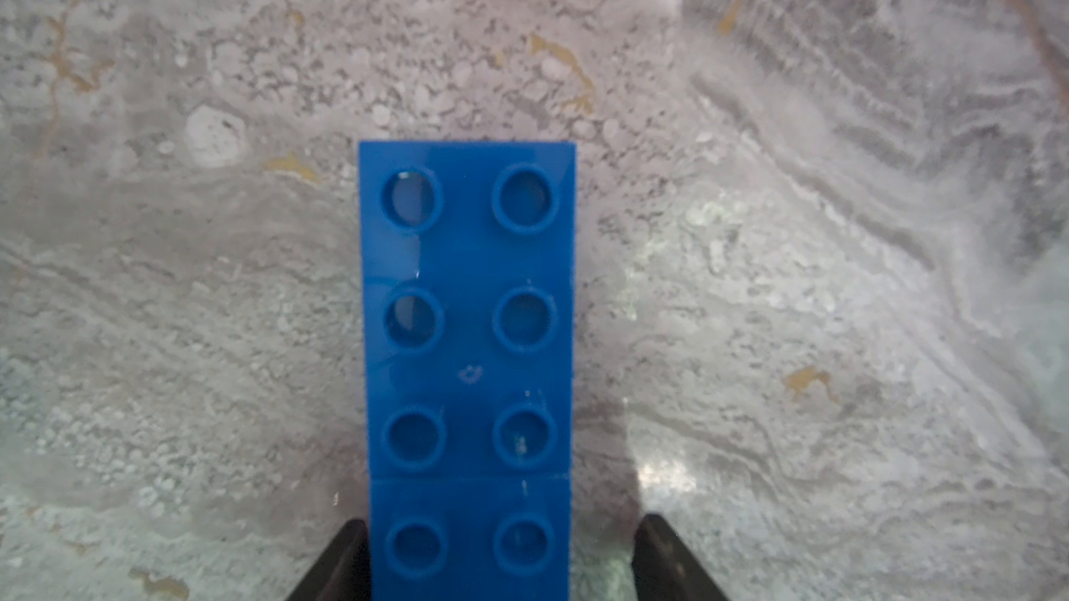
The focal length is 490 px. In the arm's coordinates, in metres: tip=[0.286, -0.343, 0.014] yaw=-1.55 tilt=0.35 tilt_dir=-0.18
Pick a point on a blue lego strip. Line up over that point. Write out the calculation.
Blue lego strip: at (468, 360)
Where the gripper would land: (506, 538)
Gap right in the image ≈ -0.007 m
Gap up in the image ≈ 0.039 m
Image right, in the arm's axes = (cos(yaw), sin(yaw)) = (cos(-1.55), sin(-1.55)) = (0.021, -1.000)
Image up, in the arm's axes = (-sin(yaw), cos(yaw)) = (1.000, 0.021)
Move = gap right × image right + gap up × image up = -0.007 × (0.021, -1.000) + 0.039 × (1.000, 0.021) = (0.039, 0.008) m
Goal = tip + move = (0.286, -0.343) + (0.039, 0.008) = (0.325, -0.335) m
Length of the move = √(0.039² + 0.008²) = 0.040 m
Lined up already (within 0.02 m)? 0.040 ≥ 0.02, so no
